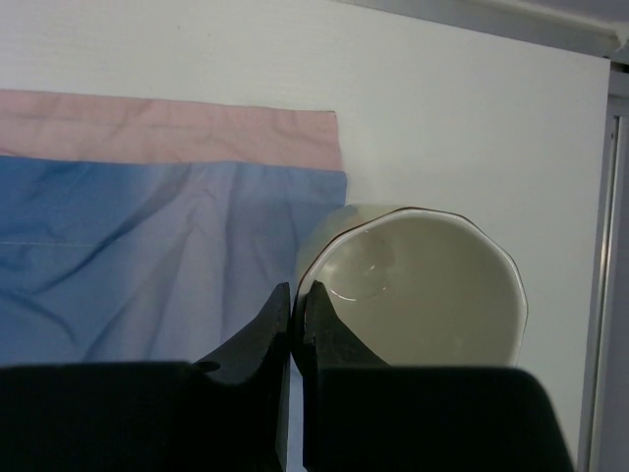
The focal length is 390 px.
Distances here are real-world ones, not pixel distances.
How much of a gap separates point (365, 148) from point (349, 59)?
62 mm

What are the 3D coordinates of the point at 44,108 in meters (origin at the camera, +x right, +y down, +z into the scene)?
(-0.152, -0.073, 0.215)

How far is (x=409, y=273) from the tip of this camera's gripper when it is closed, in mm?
67

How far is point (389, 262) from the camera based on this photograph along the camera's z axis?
20.0 cm

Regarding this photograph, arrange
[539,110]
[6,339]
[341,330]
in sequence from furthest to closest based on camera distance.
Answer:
[539,110] > [6,339] > [341,330]

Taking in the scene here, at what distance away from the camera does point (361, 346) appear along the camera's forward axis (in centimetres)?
8.5

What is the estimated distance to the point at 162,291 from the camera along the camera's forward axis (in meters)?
0.23

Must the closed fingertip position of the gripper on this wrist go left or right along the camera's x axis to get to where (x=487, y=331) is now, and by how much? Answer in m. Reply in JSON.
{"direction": "right", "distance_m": 0.077}

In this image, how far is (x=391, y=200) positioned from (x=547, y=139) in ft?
0.50

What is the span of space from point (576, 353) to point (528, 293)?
0.08 meters

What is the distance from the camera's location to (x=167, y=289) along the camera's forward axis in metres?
0.24

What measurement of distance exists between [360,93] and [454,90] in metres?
0.08

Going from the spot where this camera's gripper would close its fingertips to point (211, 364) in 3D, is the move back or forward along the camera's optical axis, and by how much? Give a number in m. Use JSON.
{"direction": "back", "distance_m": 0.079}

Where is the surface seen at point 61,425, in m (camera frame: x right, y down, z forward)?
(-0.020, 0.015, 0.031)

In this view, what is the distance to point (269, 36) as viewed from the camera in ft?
0.82

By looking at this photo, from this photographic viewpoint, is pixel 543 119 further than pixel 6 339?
Yes

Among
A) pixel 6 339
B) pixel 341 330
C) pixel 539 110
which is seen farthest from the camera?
pixel 539 110

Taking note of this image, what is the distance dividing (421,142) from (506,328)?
0.546ft

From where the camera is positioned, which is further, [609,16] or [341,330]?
[609,16]

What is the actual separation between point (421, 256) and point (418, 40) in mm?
180

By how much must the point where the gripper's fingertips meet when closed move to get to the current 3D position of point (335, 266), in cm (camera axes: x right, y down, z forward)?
(1.5, -0.4, 5.9)

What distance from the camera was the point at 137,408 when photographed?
31 mm

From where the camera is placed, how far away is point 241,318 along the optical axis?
9.86 inches

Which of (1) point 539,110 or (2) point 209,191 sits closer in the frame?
(2) point 209,191

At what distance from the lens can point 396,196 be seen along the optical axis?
0.28 m

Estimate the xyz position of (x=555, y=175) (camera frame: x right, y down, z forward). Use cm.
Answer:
(20.1, -5.3, 32.3)

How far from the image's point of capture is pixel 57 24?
21.6 cm
